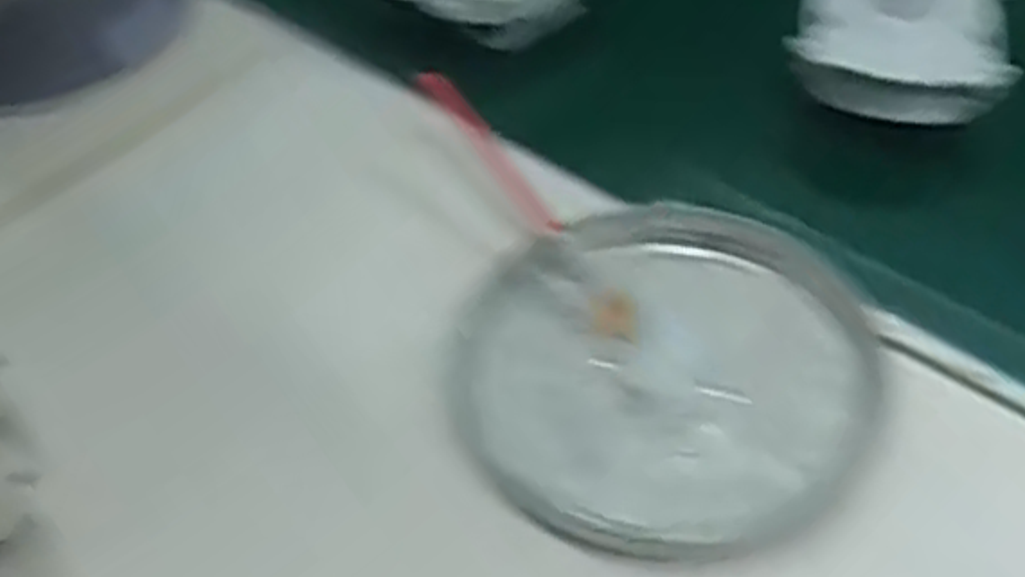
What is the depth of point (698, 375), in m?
0.371
